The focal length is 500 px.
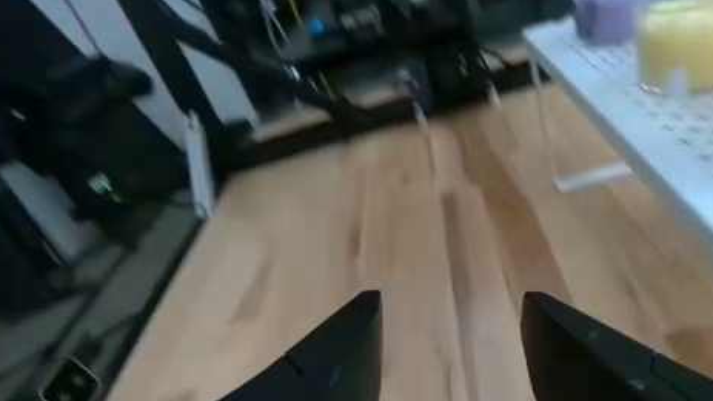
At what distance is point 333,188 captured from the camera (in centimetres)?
64.8

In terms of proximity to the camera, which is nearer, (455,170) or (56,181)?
(455,170)

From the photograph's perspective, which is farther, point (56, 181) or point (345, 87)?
point (345, 87)

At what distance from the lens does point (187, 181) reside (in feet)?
2.68

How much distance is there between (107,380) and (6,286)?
287.8cm

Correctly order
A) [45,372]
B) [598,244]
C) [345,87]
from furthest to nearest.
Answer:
1. [345,87]
2. [45,372]
3. [598,244]

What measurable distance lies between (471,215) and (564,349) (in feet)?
1.37

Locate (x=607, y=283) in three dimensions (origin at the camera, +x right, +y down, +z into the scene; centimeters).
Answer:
(18.8, 6.1, 35.4)

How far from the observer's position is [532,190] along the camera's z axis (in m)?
0.49

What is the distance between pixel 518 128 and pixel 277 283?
34.2cm

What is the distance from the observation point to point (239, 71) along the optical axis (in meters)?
0.77

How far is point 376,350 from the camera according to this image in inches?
3.60

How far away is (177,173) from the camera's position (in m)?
0.83

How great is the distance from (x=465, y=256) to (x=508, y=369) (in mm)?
131

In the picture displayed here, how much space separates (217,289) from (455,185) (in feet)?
0.91

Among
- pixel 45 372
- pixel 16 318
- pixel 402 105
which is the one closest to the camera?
pixel 45 372

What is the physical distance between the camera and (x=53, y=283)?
2.93 m

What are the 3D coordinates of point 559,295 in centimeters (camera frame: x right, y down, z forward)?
(15.5, 7.2, 36.3)

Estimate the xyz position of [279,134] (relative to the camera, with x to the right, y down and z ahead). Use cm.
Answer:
(-11.7, -10.2, 81.2)

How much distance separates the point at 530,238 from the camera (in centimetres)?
42.9

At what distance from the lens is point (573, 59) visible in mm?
323

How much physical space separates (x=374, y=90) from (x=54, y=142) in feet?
1.62

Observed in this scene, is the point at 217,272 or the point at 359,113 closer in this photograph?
the point at 217,272
